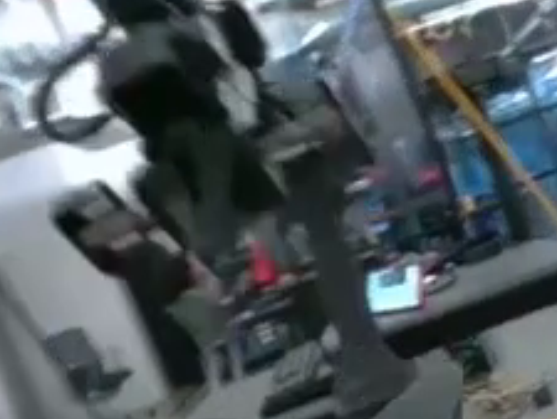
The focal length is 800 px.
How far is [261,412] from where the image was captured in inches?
50.27

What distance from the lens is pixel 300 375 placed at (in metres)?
1.355

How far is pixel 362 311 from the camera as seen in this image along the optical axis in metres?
0.791

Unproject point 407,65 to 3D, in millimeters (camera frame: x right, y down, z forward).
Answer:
(188, -209, 1174)

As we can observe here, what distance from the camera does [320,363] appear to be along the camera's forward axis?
4.491ft

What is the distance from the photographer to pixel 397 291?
1.265 metres

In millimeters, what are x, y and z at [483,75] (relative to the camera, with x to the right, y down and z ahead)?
(1369, -904, 5291)

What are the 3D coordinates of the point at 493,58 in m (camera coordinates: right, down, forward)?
(1.424, -1.013, 5.241)

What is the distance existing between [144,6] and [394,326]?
74.7 cm

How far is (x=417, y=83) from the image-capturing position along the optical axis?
3.866 feet

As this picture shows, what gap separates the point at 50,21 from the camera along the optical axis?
15.448 feet

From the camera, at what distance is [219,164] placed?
1.557ft

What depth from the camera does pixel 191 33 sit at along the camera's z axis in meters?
0.491

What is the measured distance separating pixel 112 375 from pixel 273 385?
3.758 meters
